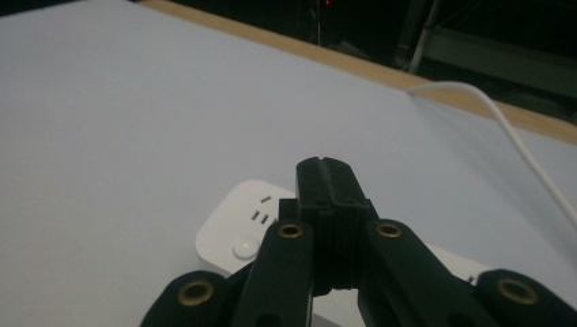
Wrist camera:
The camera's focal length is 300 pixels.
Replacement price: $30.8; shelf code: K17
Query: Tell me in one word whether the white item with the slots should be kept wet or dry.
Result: Dry
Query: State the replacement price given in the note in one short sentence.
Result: The replacement price is $30.8.
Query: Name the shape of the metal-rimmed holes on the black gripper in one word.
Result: Round
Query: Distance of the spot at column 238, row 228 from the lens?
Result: 178 mm.
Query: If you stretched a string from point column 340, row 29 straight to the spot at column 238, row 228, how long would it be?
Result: They're about 2103 mm apart.
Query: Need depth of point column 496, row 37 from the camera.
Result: Depth: 1655 mm.
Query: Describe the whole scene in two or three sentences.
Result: A black gripper with brass-coloured rings reaches over a pale surface with a light wooden edge. Beneath it lies a white power strip with slots and a round button, and a white cable curves across on the right. The background beyond the edge is dark.
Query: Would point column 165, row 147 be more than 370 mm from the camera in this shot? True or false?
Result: false
